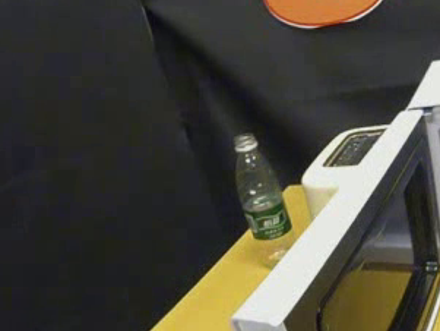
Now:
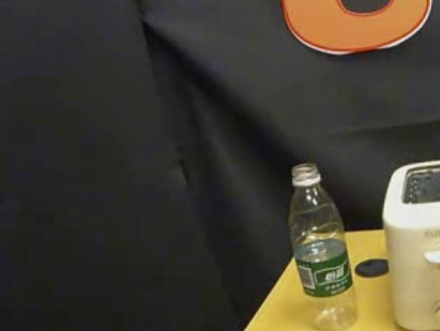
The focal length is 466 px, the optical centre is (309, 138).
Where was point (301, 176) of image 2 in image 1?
[243, 144]
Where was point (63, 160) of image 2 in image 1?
[82, 129]
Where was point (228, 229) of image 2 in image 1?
[226, 178]
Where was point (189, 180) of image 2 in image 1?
[192, 139]
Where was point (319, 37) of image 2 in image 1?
[292, 14]
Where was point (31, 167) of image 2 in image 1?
[56, 137]
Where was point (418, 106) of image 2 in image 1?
[382, 72]
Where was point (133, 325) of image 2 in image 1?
[145, 260]
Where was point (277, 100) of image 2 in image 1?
[259, 69]
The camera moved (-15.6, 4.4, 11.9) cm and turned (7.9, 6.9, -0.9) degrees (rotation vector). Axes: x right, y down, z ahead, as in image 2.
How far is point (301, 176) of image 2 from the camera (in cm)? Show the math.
Match in image 1: (243, 144)
Lens distortion: too large to triangulate
Estimated depth: about 46.6 cm
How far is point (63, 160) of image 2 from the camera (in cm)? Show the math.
Match in image 1: (82, 129)
Lens distortion: too large to triangulate
Estimated depth: about 63.0 cm
